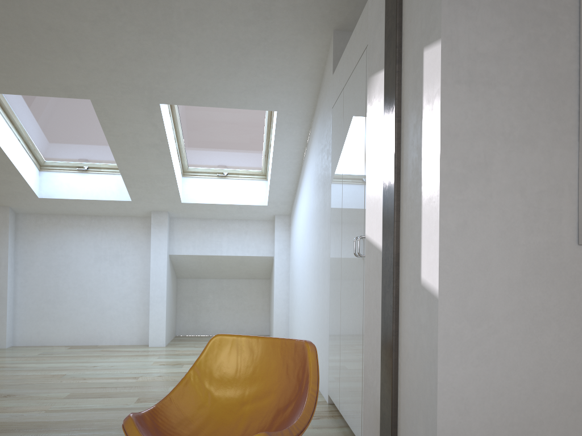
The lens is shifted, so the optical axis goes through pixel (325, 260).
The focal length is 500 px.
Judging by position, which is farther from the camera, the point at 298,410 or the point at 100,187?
the point at 100,187

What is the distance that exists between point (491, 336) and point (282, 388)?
1101 millimetres

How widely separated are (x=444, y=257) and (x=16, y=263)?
6488mm

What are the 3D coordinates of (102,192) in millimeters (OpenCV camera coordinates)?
(-2692, -809, 6081)

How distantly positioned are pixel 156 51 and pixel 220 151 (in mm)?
1985

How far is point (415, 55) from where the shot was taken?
150cm

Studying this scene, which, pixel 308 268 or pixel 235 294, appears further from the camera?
pixel 235 294

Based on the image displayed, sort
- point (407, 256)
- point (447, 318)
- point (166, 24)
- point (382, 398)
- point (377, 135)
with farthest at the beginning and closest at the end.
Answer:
point (166, 24)
point (377, 135)
point (382, 398)
point (407, 256)
point (447, 318)

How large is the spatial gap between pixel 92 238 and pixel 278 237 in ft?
7.73

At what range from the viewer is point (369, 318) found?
2.01 meters

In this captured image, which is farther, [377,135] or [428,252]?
[377,135]

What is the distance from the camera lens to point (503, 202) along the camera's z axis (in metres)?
1.33

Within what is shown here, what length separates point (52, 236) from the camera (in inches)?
250

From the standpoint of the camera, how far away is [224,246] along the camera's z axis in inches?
263

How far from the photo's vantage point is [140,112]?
182 inches

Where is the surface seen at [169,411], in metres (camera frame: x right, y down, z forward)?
(-0.64, 0.62, 2.06)

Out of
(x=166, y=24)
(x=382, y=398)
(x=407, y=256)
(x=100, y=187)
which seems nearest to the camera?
(x=407, y=256)

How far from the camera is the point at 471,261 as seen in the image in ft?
4.31

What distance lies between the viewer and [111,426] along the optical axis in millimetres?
3206

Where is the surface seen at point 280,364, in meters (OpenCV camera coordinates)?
(-0.20, 0.46, 2.21)

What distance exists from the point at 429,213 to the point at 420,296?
0.24 metres

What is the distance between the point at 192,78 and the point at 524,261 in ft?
12.1

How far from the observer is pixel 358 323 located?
284 cm
